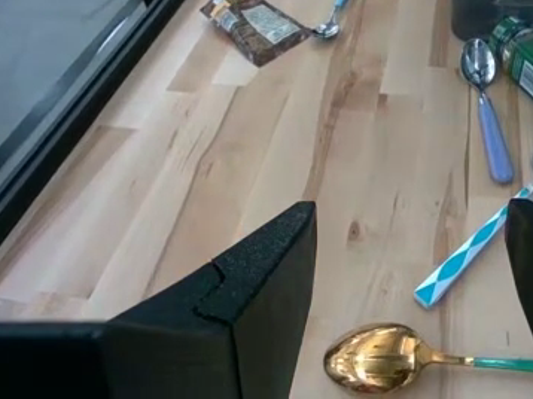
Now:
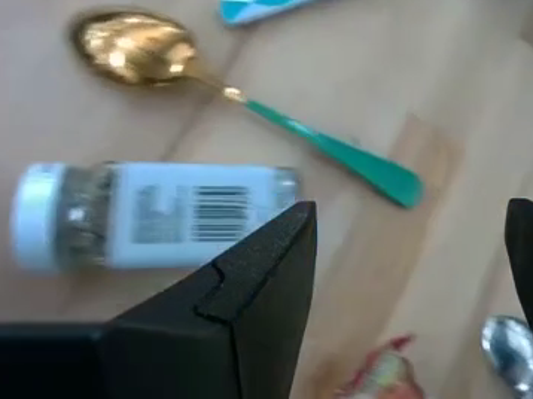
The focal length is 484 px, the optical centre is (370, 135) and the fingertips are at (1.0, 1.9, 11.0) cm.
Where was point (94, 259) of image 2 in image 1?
out of view
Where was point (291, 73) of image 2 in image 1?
[492, 322]
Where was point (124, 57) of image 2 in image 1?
[363, 369]
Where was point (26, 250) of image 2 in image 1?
out of view
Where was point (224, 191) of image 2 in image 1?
out of view
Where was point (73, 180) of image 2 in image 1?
out of view
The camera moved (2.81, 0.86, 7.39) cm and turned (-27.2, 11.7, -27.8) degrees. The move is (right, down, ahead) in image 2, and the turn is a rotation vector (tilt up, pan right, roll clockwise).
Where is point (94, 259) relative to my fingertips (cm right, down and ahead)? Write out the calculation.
In image 1: out of view, so can't triangulate
Estimated depth ≈ 18.1 cm
Right of the camera = (x - centre x) · depth / focal length = (94 - 370) · 18.1 / 484 = -10.3 cm
Down from the camera = (y - centre y) · depth / focal length = (259 - 135) · 18.1 / 484 = 4.6 cm
Offset = (right, down, depth) - fingertips = (-10.3, 4.6, 18.1) - (1.0, 1.9, 11.0) = (-11.3, 2.7, 7.1) cm
Between the fingers? no
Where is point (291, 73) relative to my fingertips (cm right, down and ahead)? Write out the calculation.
In image 1: (492, 322)
Lens distortion: small
With the camera's turn undone = (492, 322) rotated by (27.2, -11.7, 27.8) degrees = (349, 99)
Disparity in x = 349 - 291 = 58 px
Pixels from centre = 349 - 370 = -21 px
Depth = (focal length · move right - pixels from centre · move ahead) / disparity = (484 · 2.81 - (-21) · 7.39) / 58 = (1360.04 - (-155.19)) / 58 = 1515.23 / 58 = 26.1 cm
Right of the camera = (x - centre x) · depth / focal length = (291 - 370) · 26.1 / 484 = -4.3 cm
Down from the camera = (y - centre y) · depth / focal length = (73 - 135) · 26.1 / 484 = -3.3 cm
Offset = (right, down, depth) - fingertips = (-4.3, -3.3, 26.1) - (1.0, 1.9, 11.0) = (-5.3, -5.2, 15.1) cm
Between the fingers? no
